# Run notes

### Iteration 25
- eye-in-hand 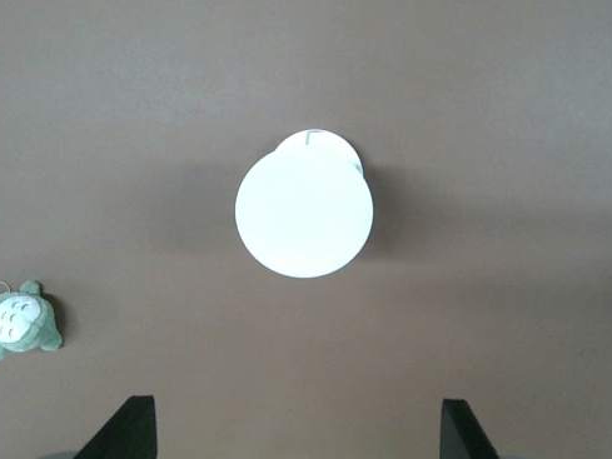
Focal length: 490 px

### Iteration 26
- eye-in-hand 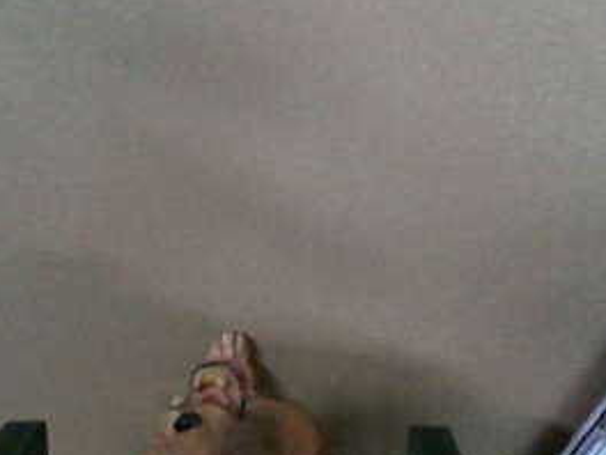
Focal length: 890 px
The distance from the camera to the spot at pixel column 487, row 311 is 18 centimetres.
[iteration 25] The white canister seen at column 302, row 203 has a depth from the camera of 41 centimetres.
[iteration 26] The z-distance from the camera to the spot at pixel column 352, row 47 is 17 centimetres.
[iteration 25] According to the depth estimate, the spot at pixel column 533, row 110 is 59 centimetres from the camera.
